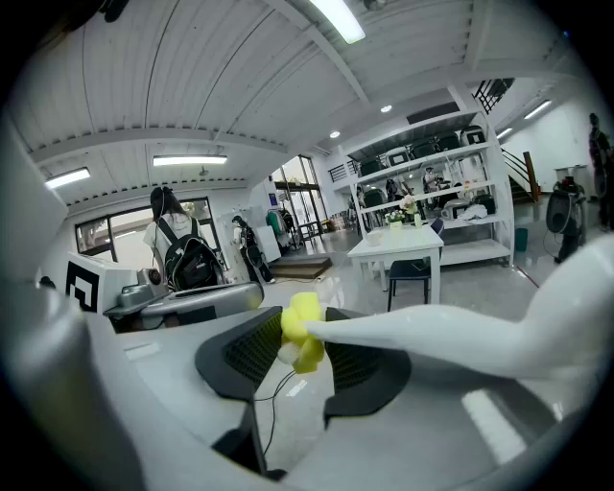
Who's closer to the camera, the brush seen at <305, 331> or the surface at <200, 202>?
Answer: the brush seen at <305, 331>
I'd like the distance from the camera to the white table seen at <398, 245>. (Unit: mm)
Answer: 846mm
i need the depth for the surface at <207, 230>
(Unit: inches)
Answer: 137.3in
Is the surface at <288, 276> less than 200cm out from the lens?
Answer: no
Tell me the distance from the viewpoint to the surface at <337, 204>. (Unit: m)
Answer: 6.869m
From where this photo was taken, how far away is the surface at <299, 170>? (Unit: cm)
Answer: 603.1cm
